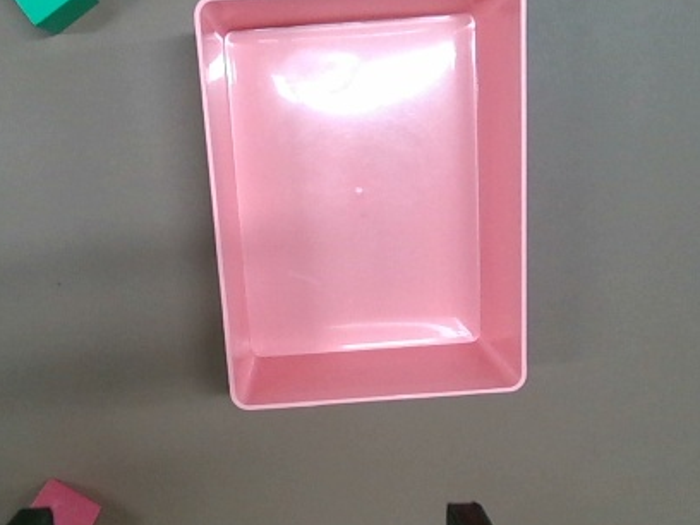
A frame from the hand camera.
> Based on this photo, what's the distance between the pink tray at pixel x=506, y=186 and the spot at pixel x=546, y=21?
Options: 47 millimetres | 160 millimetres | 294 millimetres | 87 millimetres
160 millimetres
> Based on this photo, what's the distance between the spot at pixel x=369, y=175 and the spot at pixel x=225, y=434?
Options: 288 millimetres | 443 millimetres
288 millimetres
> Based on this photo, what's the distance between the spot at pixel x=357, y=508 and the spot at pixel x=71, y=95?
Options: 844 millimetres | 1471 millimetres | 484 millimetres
484 millimetres
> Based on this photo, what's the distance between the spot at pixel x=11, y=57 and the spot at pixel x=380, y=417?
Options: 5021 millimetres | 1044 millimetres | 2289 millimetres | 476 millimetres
476 millimetres
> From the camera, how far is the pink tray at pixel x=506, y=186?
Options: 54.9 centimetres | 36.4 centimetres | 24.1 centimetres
54.9 centimetres
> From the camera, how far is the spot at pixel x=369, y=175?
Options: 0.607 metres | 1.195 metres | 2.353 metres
0.607 metres
